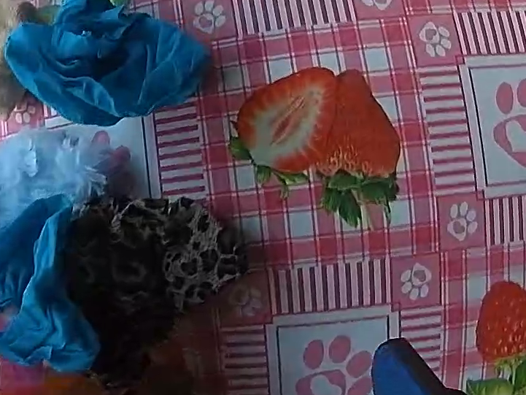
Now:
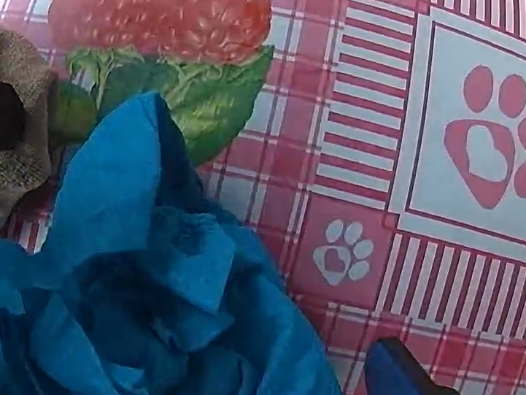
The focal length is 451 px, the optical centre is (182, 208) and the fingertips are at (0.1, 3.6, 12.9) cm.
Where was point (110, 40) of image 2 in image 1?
out of view
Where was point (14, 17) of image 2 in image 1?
out of view
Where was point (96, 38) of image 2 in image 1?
out of view
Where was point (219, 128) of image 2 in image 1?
out of view
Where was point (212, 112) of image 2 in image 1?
out of view
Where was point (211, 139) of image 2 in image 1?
out of view
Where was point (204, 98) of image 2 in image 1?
out of view
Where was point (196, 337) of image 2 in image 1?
[117, 34]
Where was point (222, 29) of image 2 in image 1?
out of view
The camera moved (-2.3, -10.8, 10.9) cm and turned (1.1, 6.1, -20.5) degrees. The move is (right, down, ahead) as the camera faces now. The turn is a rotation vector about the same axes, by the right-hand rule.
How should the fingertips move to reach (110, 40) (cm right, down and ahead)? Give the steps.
Same point in image 1: out of view, so can't triangulate
Depth ~ 14.1 cm
Right of the camera ~ -2.4 cm
Down from the camera ~ -5.6 cm
Offset = (right, down, depth) - fingertips = (-2.4, -5.6, 14.1) - (0.1, 3.6, 12.9) = (-2.5, -9.2, 1.2) cm
Between the fingers? no
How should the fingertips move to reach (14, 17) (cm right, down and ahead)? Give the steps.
Same point in image 1: out of view, so can't triangulate
Depth ~ 14.7 cm
Right of the camera ~ -6.2 cm
Down from the camera ~ -7.1 cm
Offset = (right, down, depth) - fingertips = (-6.2, -7.1, 14.7) - (0.1, 3.6, 12.9) = (-6.3, -10.7, 1.8) cm
Between the fingers? no
